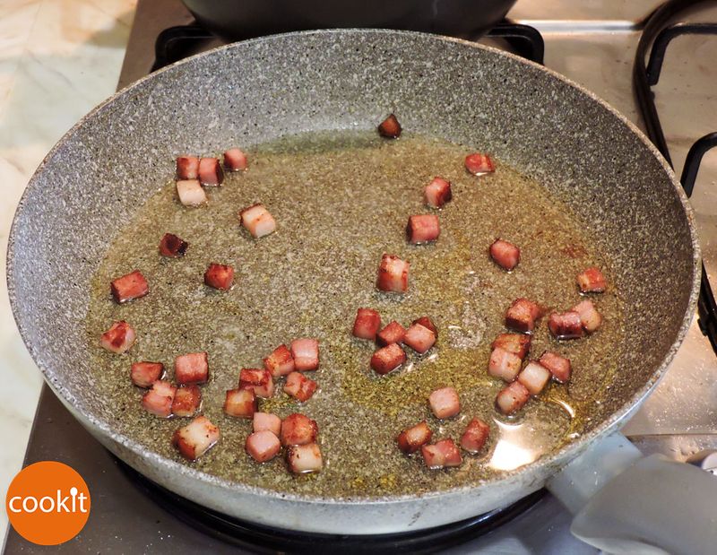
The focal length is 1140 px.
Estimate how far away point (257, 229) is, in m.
0.516
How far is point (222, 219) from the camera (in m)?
0.526
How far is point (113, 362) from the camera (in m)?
0.468
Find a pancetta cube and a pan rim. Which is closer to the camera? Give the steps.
Pancetta cube: pixel (195, 437), depth ≈ 43.5 cm
Pan rim: pixel (291, 497), depth ≈ 37.9 cm
Compare the depths: 37.9 < 43.5
Answer: pan rim
